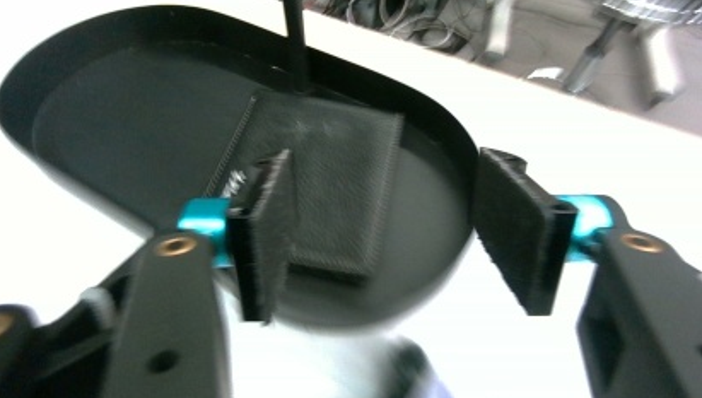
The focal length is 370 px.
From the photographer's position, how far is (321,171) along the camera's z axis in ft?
0.67

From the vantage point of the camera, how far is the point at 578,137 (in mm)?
270

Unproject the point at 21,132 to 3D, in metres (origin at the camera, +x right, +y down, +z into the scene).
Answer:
(-0.195, -0.039, 0.220)

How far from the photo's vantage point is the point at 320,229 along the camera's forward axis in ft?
0.60

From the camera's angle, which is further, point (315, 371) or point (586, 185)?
point (586, 185)

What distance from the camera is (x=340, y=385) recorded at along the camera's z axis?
0.520 feet

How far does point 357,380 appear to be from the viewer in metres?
0.16

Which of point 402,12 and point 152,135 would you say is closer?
point 152,135

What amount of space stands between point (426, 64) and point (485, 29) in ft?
4.46

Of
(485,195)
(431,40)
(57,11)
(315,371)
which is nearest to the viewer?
(485,195)

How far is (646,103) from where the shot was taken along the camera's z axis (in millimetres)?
1280

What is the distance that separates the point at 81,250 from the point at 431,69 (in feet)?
0.90

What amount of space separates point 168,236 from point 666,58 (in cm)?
179.4

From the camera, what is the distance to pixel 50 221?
0.649 ft

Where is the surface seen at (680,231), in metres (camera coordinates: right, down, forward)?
(0.190, 0.019, 0.210)

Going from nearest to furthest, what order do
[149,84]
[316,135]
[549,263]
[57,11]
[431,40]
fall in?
[549,263], [316,135], [149,84], [57,11], [431,40]

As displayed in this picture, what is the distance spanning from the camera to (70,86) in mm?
255

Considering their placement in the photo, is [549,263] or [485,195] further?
[485,195]

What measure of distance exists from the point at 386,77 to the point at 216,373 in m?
0.21

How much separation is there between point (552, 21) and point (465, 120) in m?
1.69

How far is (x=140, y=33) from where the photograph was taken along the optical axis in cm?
27.8

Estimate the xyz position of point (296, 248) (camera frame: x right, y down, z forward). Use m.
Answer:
(-0.026, 0.024, 0.179)
